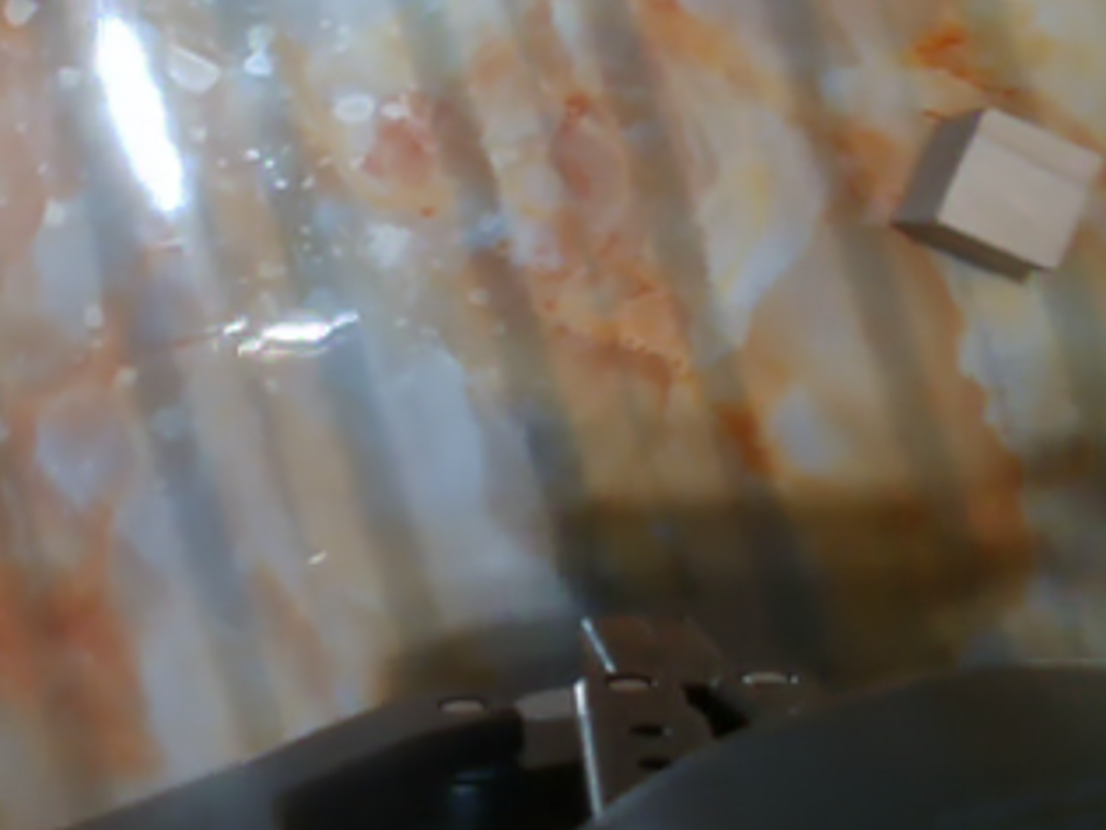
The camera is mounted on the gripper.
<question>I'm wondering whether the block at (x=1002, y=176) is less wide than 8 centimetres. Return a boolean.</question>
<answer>true</answer>
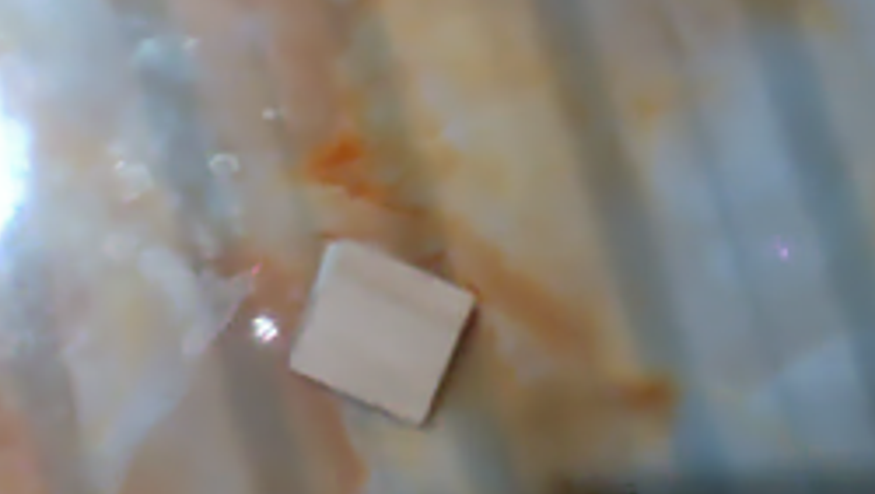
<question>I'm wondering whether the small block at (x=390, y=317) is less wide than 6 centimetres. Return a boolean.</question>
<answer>true</answer>
